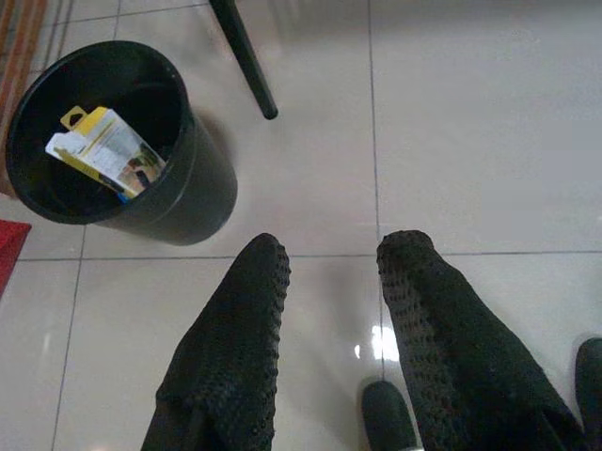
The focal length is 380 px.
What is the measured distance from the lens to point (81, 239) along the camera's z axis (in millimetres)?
711

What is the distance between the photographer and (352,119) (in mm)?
671

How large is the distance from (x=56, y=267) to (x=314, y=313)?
0.483 m

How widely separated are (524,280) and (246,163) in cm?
48.2

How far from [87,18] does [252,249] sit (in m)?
0.952

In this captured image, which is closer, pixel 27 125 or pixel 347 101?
pixel 27 125

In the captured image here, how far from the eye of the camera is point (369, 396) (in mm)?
557

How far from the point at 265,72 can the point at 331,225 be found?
320 millimetres

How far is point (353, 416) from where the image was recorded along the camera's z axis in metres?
0.568

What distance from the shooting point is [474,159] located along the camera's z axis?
24.48 inches

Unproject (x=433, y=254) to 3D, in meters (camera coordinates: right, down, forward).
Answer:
(0.031, 0.007, 0.091)

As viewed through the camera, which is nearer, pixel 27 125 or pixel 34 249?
pixel 27 125

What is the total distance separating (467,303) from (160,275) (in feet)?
2.200

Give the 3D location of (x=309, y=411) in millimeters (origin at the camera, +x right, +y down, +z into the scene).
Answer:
(11, 280, 576)

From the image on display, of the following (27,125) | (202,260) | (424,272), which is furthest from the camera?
(202,260)

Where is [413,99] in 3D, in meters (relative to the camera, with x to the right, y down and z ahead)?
(0.190, -0.215, 0.662)

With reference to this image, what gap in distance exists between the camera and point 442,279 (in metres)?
0.070

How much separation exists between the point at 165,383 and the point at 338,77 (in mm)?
697

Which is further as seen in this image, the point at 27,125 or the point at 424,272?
the point at 27,125

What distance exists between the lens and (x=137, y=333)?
0.655 m

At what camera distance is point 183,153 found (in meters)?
0.455

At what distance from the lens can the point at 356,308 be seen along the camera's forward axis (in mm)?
599

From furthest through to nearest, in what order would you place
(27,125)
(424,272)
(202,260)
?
(202,260) → (27,125) → (424,272)
